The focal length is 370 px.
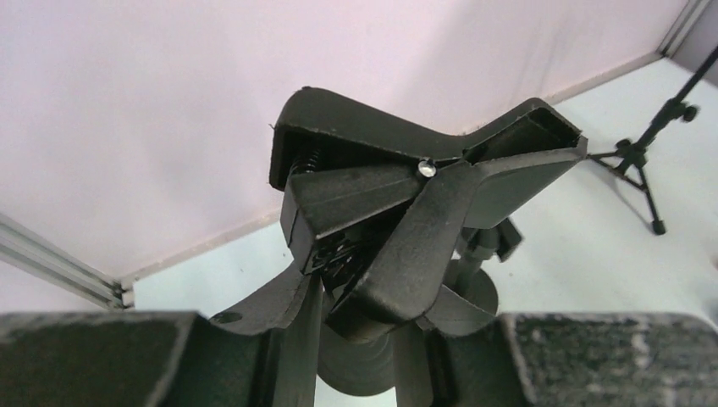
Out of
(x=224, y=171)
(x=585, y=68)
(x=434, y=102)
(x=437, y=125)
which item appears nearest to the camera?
(x=224, y=171)

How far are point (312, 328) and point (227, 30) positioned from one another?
0.375 meters

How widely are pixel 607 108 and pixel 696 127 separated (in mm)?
144

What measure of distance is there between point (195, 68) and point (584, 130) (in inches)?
25.70

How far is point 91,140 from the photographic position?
1.314ft

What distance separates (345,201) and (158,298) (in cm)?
57.1

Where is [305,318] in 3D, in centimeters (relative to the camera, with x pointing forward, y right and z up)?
(8.9, -1.4, -2.8)

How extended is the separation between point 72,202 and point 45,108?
0.135 meters

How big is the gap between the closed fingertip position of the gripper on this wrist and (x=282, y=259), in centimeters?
44.4

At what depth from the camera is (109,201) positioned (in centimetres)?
46.8

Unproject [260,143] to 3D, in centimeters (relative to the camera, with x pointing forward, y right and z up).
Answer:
(50.7, -14.1, 8.4)

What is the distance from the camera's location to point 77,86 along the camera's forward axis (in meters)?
0.357

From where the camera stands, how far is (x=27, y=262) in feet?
1.468

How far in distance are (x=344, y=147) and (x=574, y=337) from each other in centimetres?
7.3

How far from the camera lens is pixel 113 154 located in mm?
424

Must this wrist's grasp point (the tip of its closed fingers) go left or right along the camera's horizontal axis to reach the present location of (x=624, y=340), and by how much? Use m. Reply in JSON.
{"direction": "right", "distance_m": 0.026}

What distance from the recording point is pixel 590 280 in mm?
511

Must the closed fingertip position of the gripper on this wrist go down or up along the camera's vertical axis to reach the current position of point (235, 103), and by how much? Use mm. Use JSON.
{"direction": "up", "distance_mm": 142}

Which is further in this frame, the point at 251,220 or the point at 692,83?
the point at 251,220

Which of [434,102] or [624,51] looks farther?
[624,51]

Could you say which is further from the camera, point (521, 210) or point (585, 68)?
point (585, 68)

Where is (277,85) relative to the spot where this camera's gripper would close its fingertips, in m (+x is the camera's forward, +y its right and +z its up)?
(0.303, -0.103, 0.166)

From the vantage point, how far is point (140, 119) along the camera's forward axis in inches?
16.06

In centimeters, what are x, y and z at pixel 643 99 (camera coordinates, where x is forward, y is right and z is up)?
(69.7, 54.5, 20.2)

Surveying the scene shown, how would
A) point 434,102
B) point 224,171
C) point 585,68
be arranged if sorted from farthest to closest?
1. point 585,68
2. point 434,102
3. point 224,171

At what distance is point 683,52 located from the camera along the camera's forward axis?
0.772 m

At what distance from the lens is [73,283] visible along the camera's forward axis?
51.3 centimetres
